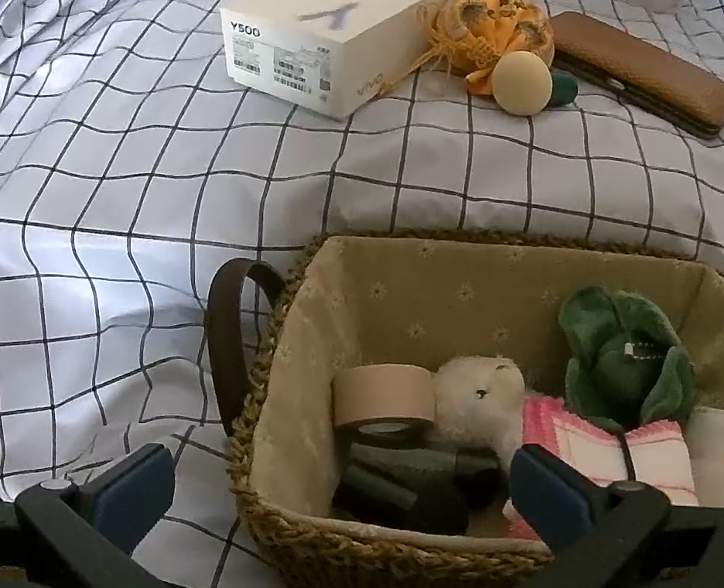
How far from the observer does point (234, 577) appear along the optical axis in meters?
0.191

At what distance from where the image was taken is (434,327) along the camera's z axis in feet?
0.984

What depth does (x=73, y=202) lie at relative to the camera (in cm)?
29.0

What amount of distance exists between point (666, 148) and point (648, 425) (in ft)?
0.571

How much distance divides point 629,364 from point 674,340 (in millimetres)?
24

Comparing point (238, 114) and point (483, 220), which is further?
point (238, 114)

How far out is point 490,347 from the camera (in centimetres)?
30.1

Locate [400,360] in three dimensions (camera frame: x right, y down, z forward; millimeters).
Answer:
(20, 35, 307)

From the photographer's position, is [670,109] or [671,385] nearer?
[671,385]

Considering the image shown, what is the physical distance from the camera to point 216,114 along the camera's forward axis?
326 millimetres

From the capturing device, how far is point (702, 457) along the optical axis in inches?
8.29

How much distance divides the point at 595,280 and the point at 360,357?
129mm

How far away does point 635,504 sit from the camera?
83 millimetres

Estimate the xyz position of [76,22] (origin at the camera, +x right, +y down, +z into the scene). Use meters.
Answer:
(-0.227, -0.221, 0.386)

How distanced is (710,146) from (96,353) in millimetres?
392

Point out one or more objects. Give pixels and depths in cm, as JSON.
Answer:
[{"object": "white plush", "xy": [475, 398], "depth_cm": 25.7}, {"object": "cloth", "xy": [108, 199], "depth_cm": 29.1}, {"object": "orange pouch", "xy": [495, 31], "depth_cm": 32.2}, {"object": "basket", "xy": [401, 555], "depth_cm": 14.1}, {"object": "brown case", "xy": [646, 70], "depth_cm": 33.5}, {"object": "green plush", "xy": [623, 367], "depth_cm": 24.4}]

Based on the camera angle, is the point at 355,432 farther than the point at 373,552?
Yes

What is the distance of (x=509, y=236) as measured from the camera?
28.5 cm
